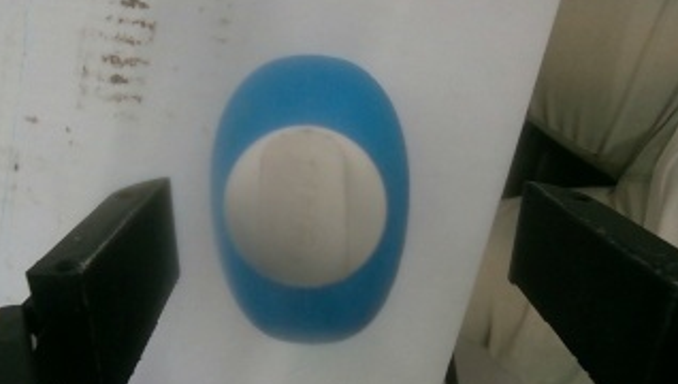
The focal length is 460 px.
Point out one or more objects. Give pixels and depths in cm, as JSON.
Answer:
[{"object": "bottle", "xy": [312, 212], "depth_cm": 8.6}]

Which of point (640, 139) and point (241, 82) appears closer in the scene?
point (241, 82)

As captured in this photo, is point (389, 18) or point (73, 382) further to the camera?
point (389, 18)

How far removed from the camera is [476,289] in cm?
43.8

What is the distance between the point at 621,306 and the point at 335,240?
4.8cm

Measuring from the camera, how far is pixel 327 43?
0.269 m

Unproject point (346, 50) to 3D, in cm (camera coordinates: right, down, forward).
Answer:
(0.4, -8.2, 27.0)

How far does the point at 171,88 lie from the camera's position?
26.8 cm

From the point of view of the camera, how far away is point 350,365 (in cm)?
29.6

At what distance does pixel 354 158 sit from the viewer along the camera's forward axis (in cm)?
8.8

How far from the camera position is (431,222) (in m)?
0.286

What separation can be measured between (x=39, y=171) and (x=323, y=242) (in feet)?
0.848

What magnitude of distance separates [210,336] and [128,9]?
8.08 inches

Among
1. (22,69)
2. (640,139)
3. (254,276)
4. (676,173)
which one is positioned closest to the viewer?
(254,276)

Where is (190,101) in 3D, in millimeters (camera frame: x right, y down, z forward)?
(-89, -54, 270)

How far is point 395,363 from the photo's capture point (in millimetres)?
297

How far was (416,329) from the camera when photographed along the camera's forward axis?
295 mm

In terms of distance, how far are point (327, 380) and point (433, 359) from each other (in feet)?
0.226
